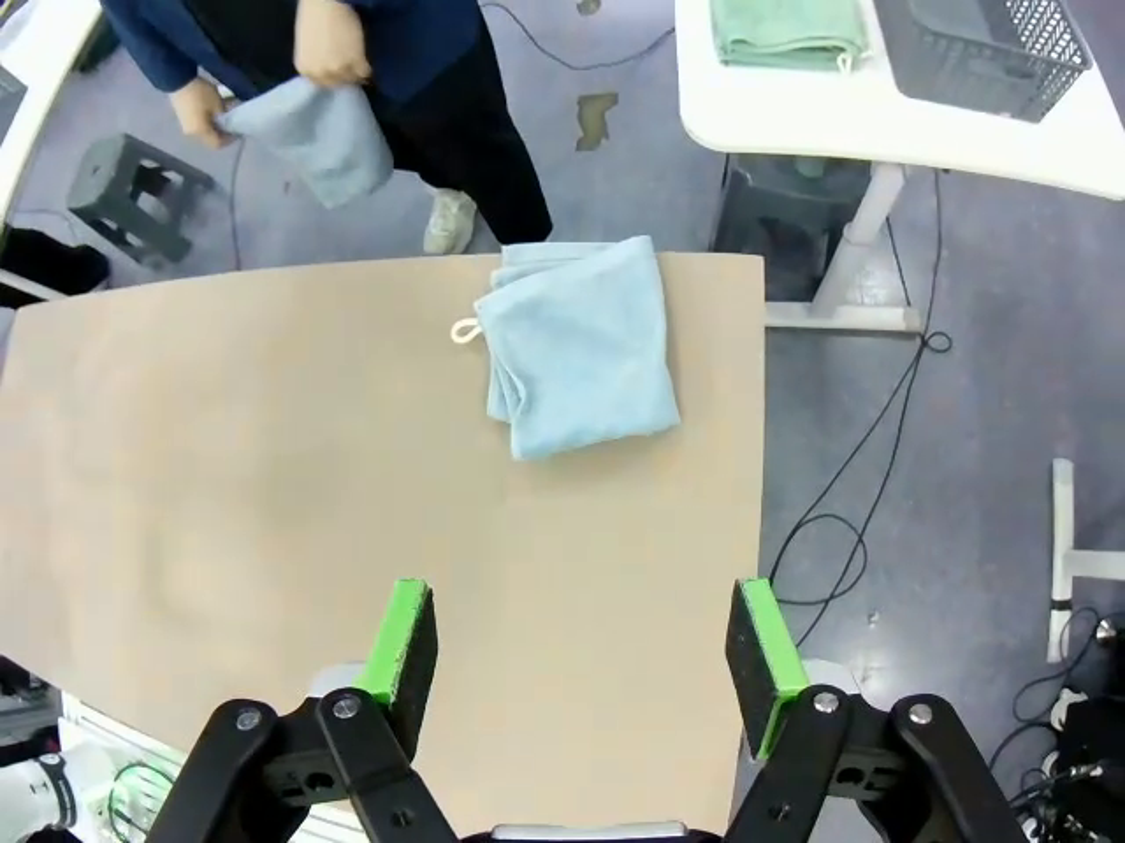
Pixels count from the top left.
Relative to the towel @ column 767, row 34, tell me if the cloth @ column 572, row 320 is right or left in the image.
Left
Is the gripper opening of 65 mm too narrow to fit around the cloth @ column 572, row 320?
Yes
The towel @ column 767, row 34 stays where it is. Does the cloth @ column 572, row 320 need to move up or down in the image to get there?
Up
